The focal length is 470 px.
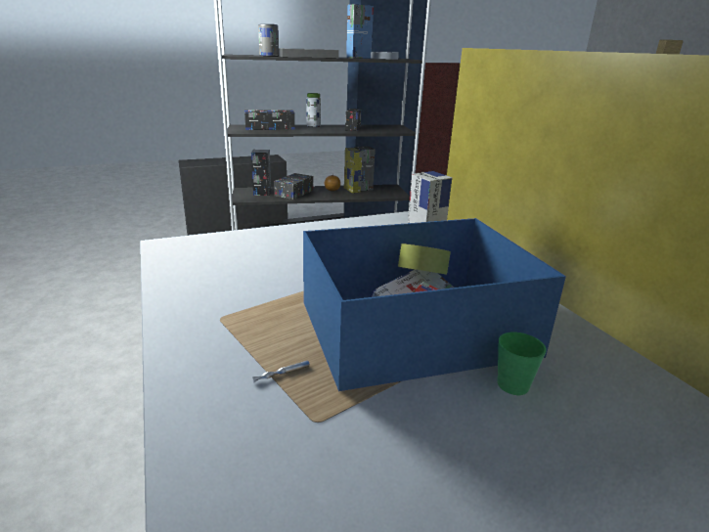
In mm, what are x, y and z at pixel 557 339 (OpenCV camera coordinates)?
(405, 147, 949)

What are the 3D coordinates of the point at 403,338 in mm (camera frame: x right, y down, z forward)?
(80, 119, 772)

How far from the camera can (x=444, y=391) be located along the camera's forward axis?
0.794 meters

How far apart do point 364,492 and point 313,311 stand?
39.2cm

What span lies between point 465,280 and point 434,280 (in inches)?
7.07

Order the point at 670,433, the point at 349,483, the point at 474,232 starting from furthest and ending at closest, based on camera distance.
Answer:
the point at 474,232
the point at 670,433
the point at 349,483

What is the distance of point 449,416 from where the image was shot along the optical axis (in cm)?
74.3

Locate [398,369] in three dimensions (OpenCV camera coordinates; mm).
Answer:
(74, 174, 797)

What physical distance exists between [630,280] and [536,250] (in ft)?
0.926

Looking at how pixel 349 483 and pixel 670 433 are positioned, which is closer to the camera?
pixel 349 483

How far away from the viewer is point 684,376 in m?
0.983

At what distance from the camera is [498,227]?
144.3 cm

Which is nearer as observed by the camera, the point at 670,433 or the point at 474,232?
the point at 670,433

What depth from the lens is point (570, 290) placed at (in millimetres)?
1221

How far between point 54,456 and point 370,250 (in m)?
1.210

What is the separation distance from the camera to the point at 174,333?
912 millimetres

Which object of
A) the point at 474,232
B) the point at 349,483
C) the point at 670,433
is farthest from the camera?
the point at 474,232

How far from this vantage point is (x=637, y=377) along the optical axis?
2.788 ft

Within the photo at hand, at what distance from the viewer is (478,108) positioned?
4.749 feet

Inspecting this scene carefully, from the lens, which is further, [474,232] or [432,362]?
[474,232]

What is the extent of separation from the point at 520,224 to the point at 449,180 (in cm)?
28.4

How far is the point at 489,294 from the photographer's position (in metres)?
0.785

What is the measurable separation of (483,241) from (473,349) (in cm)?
30.7
